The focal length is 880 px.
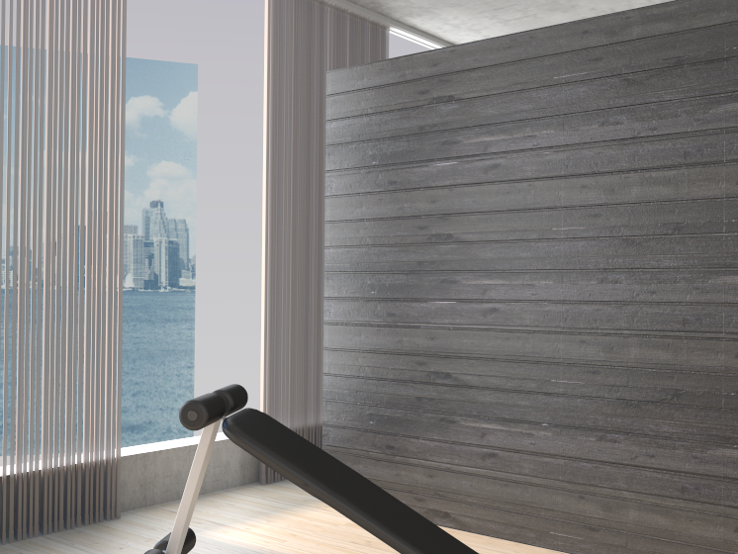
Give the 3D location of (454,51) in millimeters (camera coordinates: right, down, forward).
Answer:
(378, -1001, 3939)

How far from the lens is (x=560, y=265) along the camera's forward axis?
361cm

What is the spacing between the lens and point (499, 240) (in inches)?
149

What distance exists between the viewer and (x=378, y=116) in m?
4.19

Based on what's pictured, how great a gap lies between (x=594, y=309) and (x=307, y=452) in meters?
1.53

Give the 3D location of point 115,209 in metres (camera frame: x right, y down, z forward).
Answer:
(-1.15, -0.31, 3.93)

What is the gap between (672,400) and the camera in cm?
333

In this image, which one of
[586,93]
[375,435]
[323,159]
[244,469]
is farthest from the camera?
[323,159]

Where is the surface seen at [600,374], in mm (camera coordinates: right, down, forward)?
(908, 383, 3499)

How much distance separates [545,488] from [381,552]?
72 cm

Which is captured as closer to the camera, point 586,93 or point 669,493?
point 669,493

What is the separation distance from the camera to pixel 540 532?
3637 mm

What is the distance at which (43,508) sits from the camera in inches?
143

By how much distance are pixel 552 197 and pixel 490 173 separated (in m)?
0.31

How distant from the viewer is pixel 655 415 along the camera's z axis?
3.37m

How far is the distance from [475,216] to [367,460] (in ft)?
4.18

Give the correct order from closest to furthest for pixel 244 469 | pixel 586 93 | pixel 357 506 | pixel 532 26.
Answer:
pixel 357 506, pixel 586 93, pixel 244 469, pixel 532 26

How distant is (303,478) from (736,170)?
1.97 meters

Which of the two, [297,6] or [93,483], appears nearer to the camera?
[93,483]

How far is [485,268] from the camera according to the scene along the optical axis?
3.82 metres

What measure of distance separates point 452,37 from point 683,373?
11.0ft

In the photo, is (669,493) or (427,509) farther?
(427,509)

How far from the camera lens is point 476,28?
227 inches
